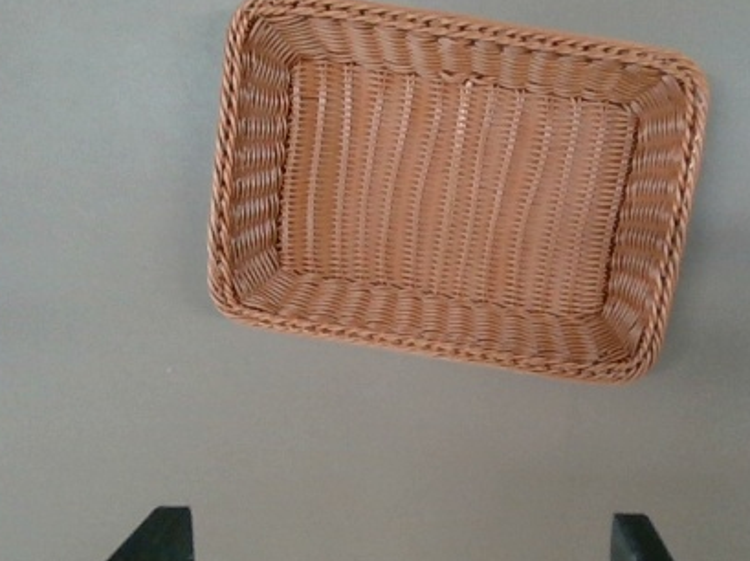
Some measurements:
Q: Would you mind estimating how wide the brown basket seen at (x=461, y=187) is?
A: That'd be about 24.3 cm.
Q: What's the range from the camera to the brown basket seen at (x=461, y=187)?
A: The brown basket seen at (x=461, y=187) sits about 57.2 cm away.
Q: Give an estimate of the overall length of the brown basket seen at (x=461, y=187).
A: Approximately 34.4 cm.
